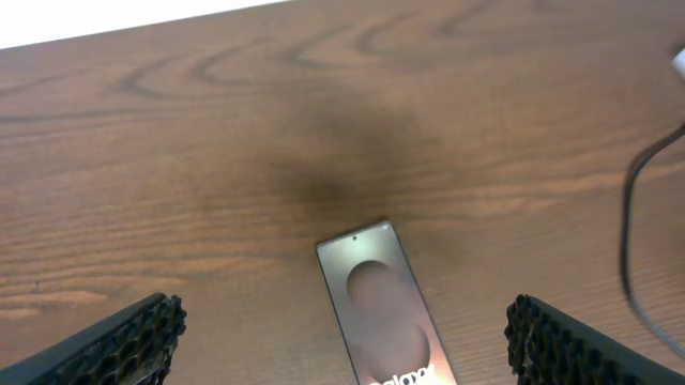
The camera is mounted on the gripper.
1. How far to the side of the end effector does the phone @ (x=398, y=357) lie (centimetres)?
right by 4.4
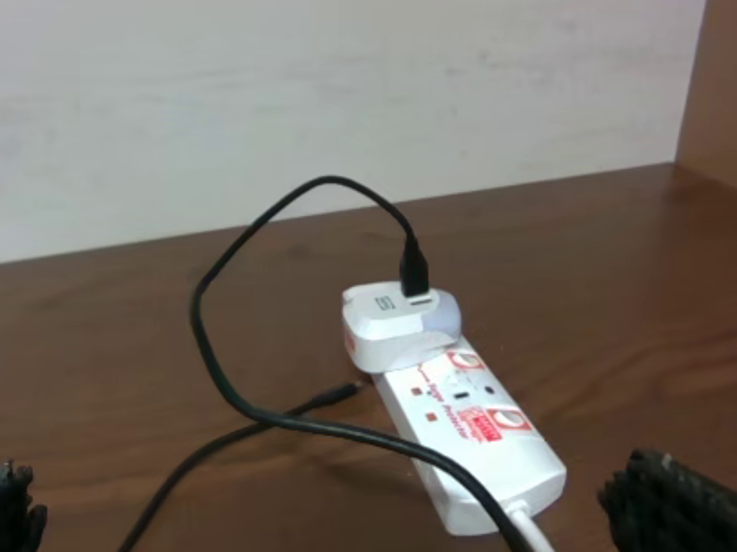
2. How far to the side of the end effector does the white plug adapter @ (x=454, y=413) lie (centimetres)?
right by 7.4
